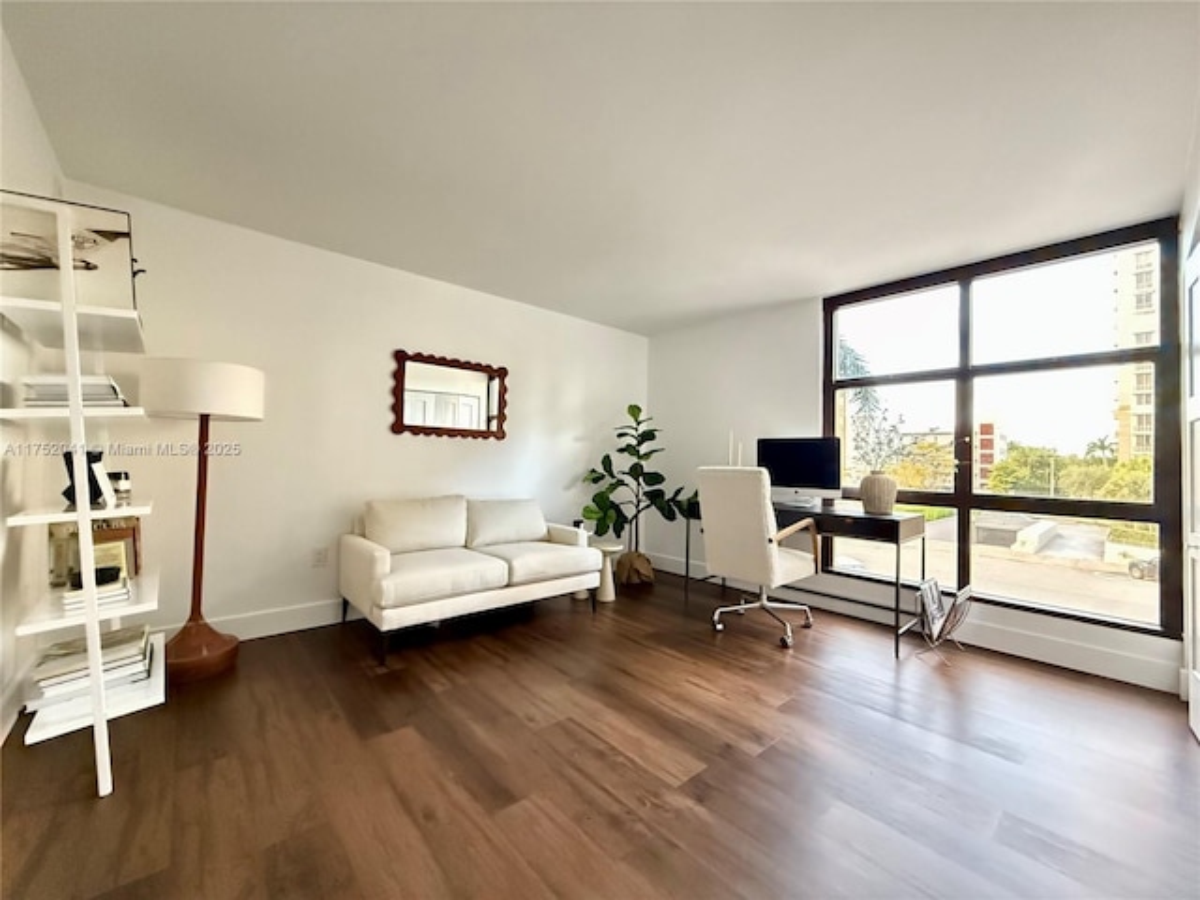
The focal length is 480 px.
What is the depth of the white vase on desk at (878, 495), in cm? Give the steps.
Opposite edges: (878, 470), (878, 515)
Actual size ≈ 29.1 cm
Size in the image = 515 - 470 = 45 px
Distance from the camera = focal length × actual size / size in the image = 480 × 29.1 / 45 = 310.4 cm
